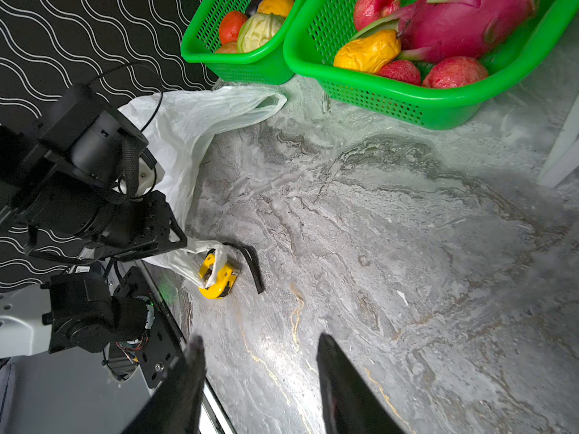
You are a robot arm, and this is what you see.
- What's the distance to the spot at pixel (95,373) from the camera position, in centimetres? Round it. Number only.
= 40
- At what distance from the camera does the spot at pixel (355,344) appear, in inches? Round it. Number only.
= 11
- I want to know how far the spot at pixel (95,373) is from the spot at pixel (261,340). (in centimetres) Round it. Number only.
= 34
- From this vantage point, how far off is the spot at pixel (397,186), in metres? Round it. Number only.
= 0.31
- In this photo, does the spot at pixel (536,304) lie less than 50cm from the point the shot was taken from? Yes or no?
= Yes
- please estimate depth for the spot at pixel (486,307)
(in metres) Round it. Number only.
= 0.25
